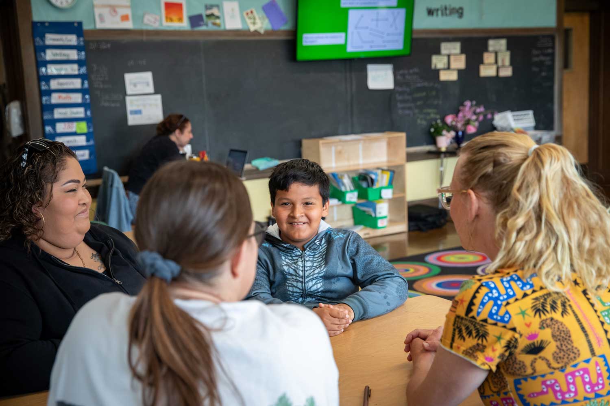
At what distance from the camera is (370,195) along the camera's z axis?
5.77m

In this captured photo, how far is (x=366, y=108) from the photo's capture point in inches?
243

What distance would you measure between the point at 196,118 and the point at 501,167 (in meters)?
4.40

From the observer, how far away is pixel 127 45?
4961 millimetres

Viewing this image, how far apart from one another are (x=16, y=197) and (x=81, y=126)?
336 centimetres

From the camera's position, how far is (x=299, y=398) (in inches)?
36.4

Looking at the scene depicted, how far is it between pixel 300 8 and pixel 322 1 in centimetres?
23

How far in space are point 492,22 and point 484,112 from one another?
3.26 ft

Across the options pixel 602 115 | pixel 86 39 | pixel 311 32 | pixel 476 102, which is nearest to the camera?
pixel 86 39

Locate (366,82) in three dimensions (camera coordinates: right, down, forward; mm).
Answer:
(615, -1205, 6125)

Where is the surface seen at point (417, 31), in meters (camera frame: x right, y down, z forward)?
(1.16, -1.77, 6.32)

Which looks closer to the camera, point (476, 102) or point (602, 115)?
point (476, 102)

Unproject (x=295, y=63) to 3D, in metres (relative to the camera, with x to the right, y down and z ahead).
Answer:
(-0.09, -1.31, 5.74)

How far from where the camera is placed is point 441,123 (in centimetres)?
652

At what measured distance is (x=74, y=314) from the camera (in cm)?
161

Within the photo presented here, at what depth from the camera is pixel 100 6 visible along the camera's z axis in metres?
4.79

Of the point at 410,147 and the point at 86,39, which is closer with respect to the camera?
the point at 86,39

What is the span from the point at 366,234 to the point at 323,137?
104cm

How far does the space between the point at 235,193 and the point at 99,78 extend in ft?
14.3

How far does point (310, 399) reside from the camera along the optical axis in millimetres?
935

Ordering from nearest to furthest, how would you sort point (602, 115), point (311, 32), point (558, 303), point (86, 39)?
1. point (558, 303)
2. point (86, 39)
3. point (311, 32)
4. point (602, 115)

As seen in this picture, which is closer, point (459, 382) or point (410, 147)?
point (459, 382)

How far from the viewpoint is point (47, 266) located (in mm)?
1645
